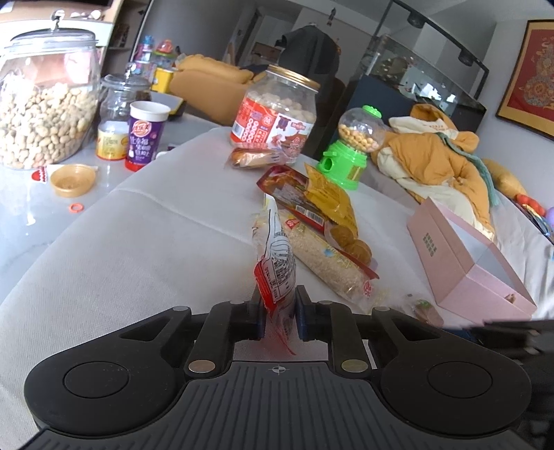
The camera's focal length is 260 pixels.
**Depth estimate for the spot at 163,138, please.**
596 mm

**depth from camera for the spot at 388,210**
439 mm

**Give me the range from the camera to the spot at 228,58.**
2994 mm

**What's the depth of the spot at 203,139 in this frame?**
357 mm

